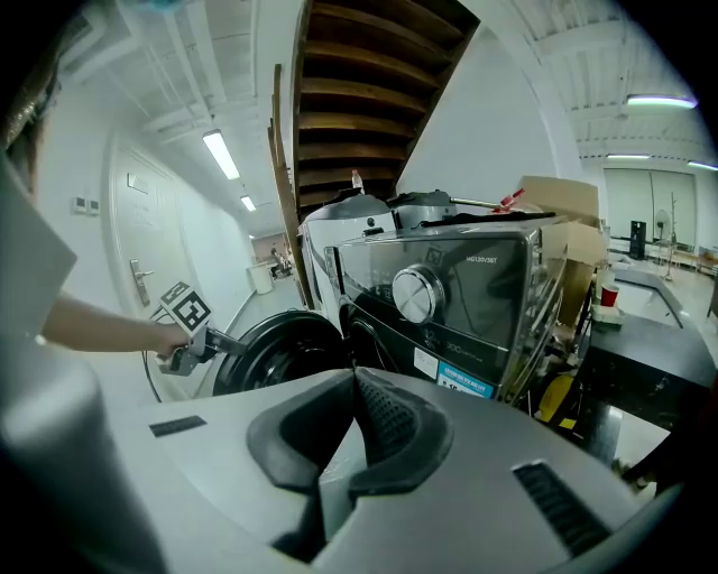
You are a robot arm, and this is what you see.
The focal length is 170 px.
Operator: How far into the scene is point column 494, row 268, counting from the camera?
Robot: 11.3 centimetres
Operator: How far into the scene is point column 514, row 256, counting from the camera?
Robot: 9.8 centimetres
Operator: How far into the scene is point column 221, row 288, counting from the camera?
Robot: 225.5 centimetres
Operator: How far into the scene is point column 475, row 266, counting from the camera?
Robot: 12.7 centimetres
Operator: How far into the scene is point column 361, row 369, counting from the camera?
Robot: 9.9 centimetres
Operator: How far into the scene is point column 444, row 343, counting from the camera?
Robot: 17.1 centimetres
